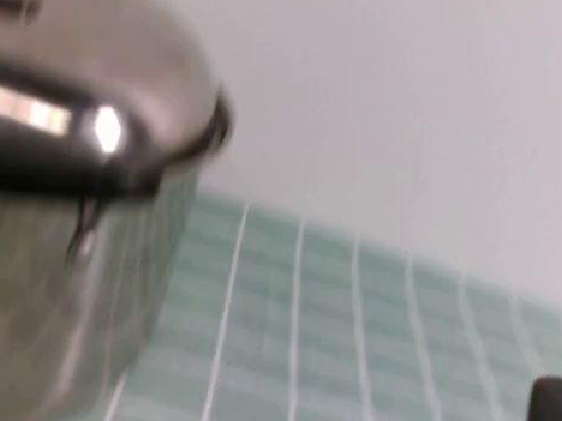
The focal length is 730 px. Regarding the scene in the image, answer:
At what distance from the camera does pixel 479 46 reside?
0.530m

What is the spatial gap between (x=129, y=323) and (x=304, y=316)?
0.531 feet

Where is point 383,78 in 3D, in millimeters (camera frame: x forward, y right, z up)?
(547, 77, 99)

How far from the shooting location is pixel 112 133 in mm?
252

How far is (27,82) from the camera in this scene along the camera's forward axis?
0.242 m

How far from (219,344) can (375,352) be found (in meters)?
0.114

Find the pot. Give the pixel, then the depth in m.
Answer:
(18, 290), 0.293 m

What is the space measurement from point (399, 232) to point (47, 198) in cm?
42.4

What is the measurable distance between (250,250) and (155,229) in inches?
8.46

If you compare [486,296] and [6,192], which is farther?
[486,296]

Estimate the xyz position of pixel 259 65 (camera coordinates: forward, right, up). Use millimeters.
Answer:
(544, -15, 107)

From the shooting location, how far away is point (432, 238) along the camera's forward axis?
0.615 m

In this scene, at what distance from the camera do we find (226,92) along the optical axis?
0.555 m

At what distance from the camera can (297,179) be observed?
1.940ft

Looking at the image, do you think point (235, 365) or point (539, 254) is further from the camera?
point (539, 254)

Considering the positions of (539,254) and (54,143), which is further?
(539,254)

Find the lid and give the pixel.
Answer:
(43, 50)

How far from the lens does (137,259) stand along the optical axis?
0.334 meters

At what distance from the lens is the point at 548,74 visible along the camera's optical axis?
0.540 metres
